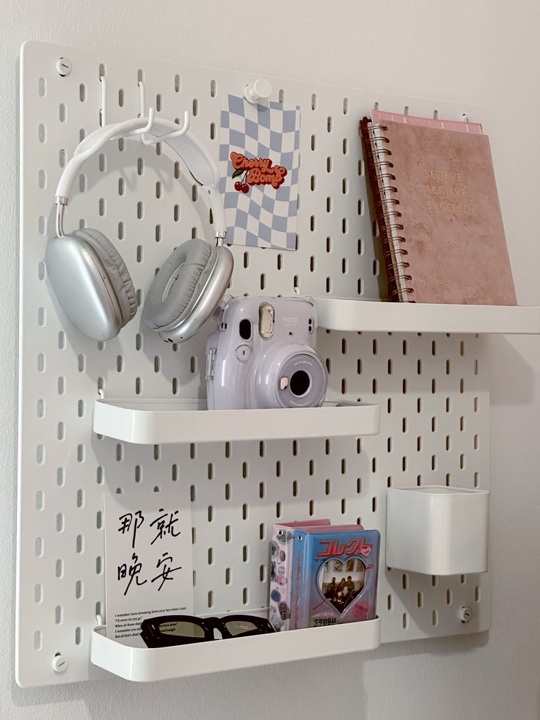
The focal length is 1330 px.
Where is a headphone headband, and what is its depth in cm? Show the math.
Location: (176, 144)
Opposite edges: (73, 154), (217, 170)
Size in pixels = √((217 - 73)² + (170 - 154)²) = 145 px
True size ≈ 13.2 cm
Depth = focal length × true size / size in pixels = 1330 × 13.2 / 145 = 121.1 cm
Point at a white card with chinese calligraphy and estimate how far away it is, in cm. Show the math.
Location: (146, 561)
Opposite edges: (134, 646), (155, 493)
Size in pixels = √((155 - 134)² + (646 - 493)²) = 154 px
True size ≈ 14.4 cm
Depth = focal length × true size / size in pixels = 1330 × 14.4 / 154 = 124.4 cm
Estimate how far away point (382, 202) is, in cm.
134.0
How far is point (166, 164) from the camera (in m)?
1.266
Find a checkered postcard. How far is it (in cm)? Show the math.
Location: (259, 172)
Opposite edges: (254, 105), (265, 246)
Size in pixels = √((265 - 254)² + (246 - 105)²) = 141 px
True size ≈ 13.9 cm
Depth = focal length × true size / size in pixels = 1330 × 13.9 / 141 = 131.1 cm
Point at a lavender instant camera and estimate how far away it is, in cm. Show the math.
Location: (265, 356)
Opposite edges: (208, 391), (316, 325)
Size in pixels = √((316 - 208)² + (391 - 325)²) = 127 px
True size ≈ 11.7 cm
Depth = focal length × true size / size in pixels = 1330 × 11.7 / 127 = 122.5 cm
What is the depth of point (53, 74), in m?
1.214
